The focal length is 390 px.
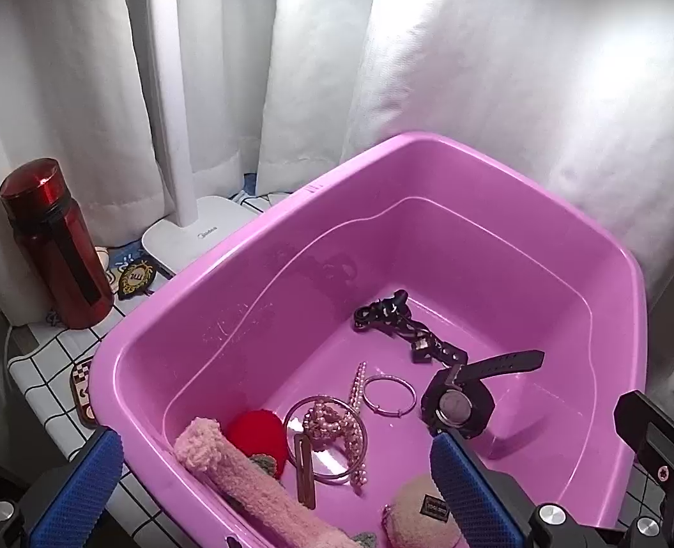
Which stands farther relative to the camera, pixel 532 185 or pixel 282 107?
pixel 282 107

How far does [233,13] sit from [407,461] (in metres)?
0.526

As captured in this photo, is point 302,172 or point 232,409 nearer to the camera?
point 232,409

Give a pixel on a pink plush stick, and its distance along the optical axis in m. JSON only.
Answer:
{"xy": [271, 501], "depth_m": 0.246}

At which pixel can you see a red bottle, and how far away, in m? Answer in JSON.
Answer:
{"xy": [57, 245], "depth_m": 0.289}

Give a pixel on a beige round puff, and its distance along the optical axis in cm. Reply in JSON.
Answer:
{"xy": [421, 530], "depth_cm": 23.7}

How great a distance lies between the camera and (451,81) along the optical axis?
0.315m

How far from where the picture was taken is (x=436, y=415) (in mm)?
332

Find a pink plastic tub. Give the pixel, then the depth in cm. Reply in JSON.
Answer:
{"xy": [214, 271], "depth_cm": 19.8}

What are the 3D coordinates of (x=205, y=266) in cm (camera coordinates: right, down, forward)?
(-6.8, -0.4, 19.7)

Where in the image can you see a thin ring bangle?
(388, 397)

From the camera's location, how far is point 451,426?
32.3cm

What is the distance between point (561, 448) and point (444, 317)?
0.726 feet

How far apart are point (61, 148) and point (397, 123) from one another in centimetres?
35.4

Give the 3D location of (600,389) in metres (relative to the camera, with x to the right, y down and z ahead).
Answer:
(0.187, 0.072, 0.220)

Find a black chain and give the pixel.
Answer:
(396, 322)

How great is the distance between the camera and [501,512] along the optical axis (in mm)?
69

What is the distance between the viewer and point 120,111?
0.329 metres

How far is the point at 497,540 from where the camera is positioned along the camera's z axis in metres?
0.066

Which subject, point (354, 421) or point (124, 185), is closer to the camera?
point (354, 421)

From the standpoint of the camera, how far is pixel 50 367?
1.049 ft

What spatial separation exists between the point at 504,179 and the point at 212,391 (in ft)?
0.983

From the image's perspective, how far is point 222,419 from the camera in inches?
10.56
